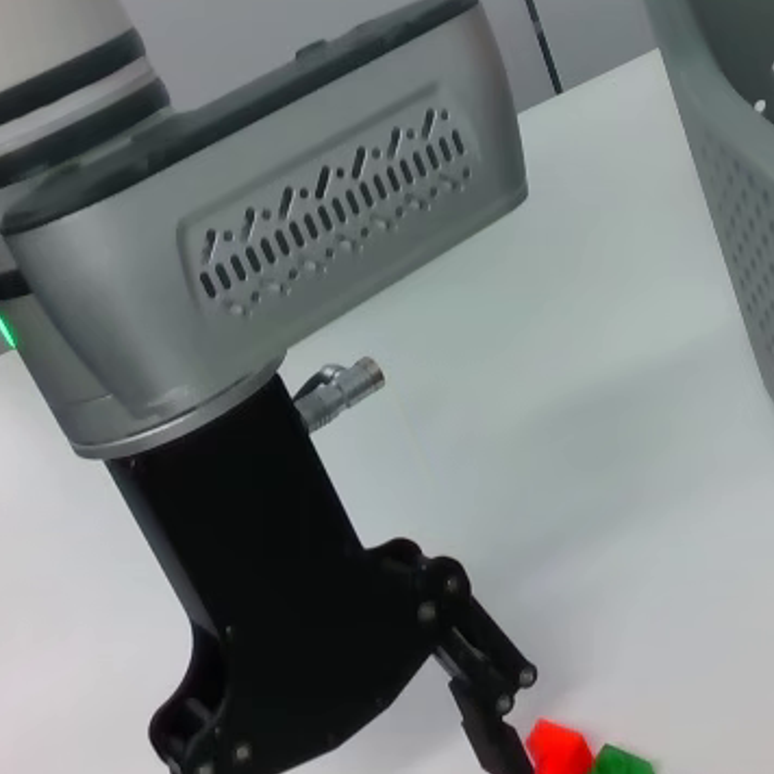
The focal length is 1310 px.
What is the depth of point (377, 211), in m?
0.27
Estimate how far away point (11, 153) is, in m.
0.27
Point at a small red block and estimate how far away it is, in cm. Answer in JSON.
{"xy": [562, 759], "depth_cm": 38.3}
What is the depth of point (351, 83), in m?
0.26
